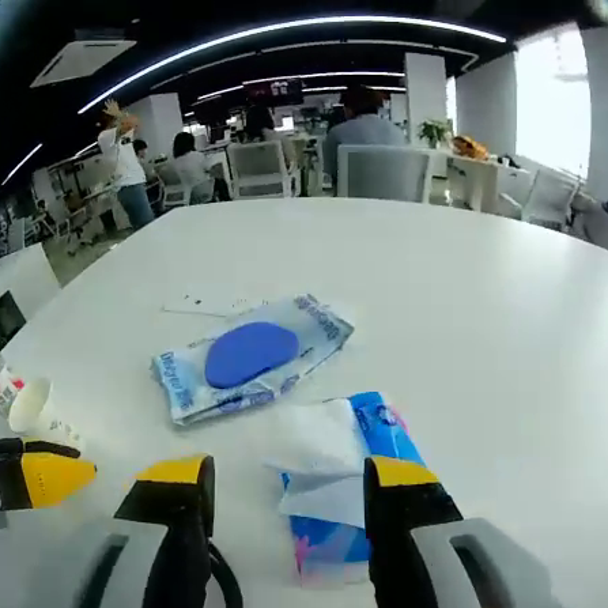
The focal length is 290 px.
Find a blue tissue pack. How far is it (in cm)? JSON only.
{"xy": [321, 332], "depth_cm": 32.5}
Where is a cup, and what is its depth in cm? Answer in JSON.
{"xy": [46, 429], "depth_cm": 21.1}
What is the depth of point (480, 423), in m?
0.224
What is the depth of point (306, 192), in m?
2.653
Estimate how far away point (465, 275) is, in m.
0.422
